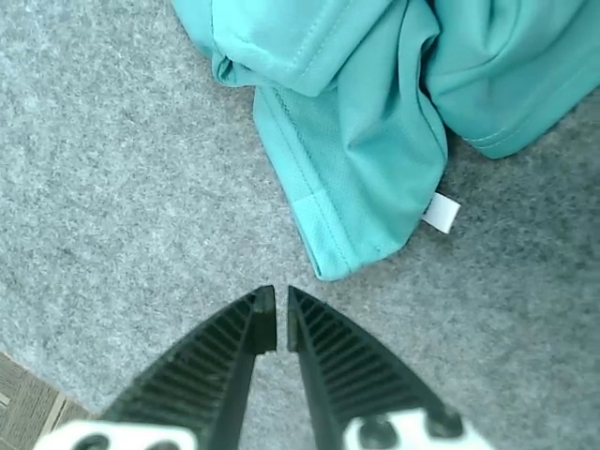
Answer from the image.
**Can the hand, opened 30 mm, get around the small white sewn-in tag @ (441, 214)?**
yes

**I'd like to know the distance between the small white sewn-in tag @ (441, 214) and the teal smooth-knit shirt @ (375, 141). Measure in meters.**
about 0.04 m

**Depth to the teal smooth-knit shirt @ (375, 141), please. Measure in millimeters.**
about 178 mm

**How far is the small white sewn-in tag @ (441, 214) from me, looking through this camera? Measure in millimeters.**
about 177 mm

